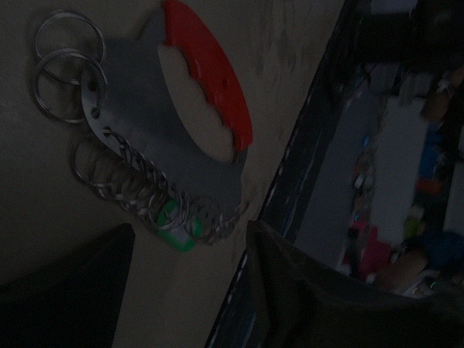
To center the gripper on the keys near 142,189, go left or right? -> Left!
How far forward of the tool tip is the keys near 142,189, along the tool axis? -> That'd be 0.017 metres.
